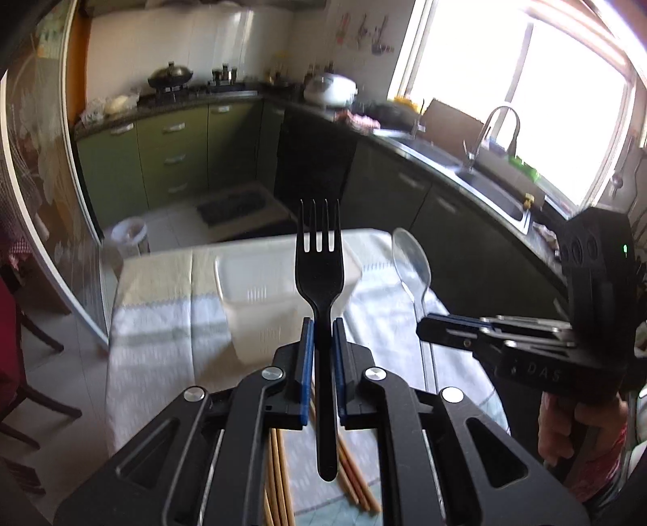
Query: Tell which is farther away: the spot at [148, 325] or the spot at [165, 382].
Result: the spot at [148, 325]
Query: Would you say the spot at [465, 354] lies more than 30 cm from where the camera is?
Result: yep
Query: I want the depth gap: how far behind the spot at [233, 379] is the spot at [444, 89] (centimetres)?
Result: 82 cm
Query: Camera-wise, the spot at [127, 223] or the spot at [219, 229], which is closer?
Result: the spot at [127, 223]
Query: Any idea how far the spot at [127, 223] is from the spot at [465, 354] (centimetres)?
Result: 166 cm
